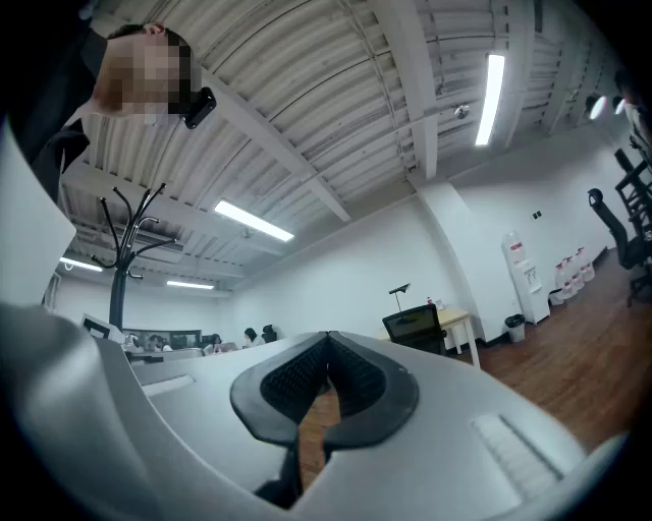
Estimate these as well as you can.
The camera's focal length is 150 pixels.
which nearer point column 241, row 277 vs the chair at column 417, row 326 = the chair at column 417, row 326
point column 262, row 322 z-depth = 3.8 m
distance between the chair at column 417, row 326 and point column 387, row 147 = 2.4 m
